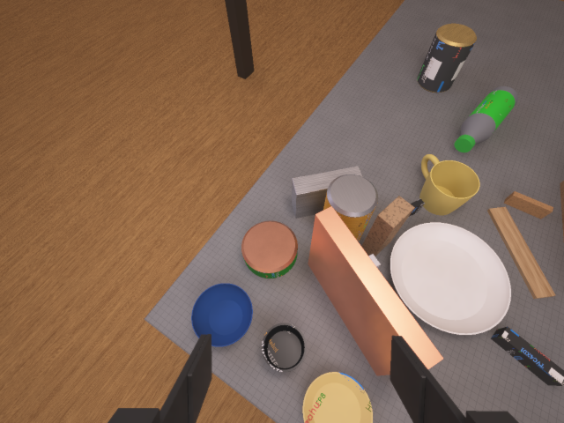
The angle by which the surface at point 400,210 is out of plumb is 90°.
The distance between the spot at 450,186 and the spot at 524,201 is 111 mm.
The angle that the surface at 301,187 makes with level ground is 0°.
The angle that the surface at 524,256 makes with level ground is 0°.
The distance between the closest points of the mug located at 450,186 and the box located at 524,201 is 77 mm.
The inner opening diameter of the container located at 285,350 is 52 mm.
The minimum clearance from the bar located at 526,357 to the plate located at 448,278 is 9 mm.
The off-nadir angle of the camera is 30°.
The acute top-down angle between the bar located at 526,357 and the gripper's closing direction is 46°.
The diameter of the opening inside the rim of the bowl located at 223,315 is 80 mm.
